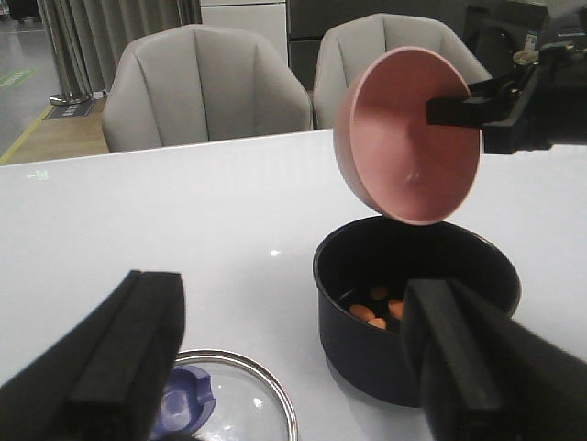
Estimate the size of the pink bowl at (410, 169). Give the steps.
Real size ≈ 13.2 cm
Edge pixels: (379, 212), (441, 57)
Apparent size = sqrt((441 - 379)^2 + (212 - 57)^2) = 167 px
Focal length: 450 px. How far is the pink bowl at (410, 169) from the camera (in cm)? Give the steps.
Depth = focal length * real size / apparent size = 450 * 13.2 / 167 = 35.6 cm
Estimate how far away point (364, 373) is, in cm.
36.4
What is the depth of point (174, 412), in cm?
31.2
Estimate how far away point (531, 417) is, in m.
0.071
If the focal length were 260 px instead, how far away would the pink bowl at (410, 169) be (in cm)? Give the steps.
Depth = focal length * real size / apparent size = 260 * 13.2 / 167 = 20.6 cm
